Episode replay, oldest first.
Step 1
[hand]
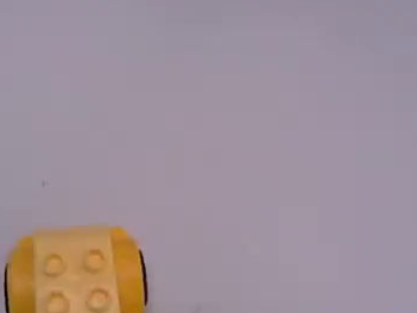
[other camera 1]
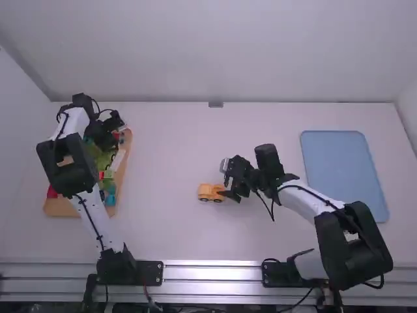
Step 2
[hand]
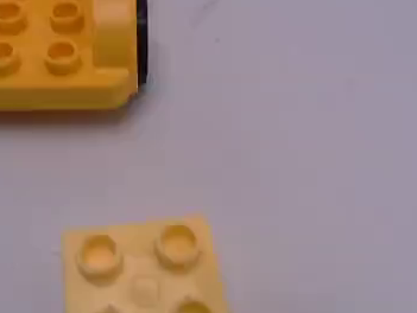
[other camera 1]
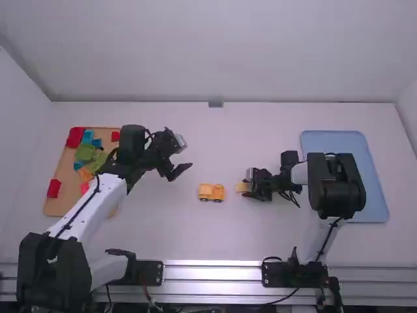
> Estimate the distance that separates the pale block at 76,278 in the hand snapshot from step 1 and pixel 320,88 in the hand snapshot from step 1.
About 208 mm.
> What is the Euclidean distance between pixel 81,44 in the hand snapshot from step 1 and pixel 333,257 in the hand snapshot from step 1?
About 199 mm apart.
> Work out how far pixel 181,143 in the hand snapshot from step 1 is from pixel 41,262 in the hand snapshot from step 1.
Approximately 117 mm.
